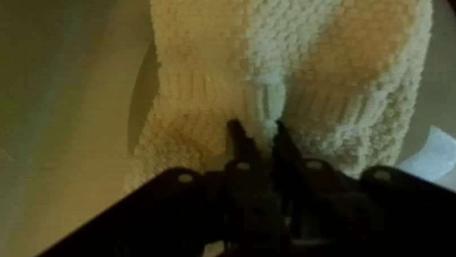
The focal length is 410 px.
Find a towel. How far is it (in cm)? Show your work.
Location: (287, 5)
Edges: (153, 36), (427, 49)
Span in the image = √((427 − 153)² + (49 − 36)²) = 274 px
Actual span ≈ 10.3 cm
Depth = focal length × actual span ÷ span in the image = 410 × 10.3 ÷ 274 = 15.4 cm
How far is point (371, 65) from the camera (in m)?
0.15
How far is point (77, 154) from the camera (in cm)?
49.0
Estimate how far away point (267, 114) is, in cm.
15.6
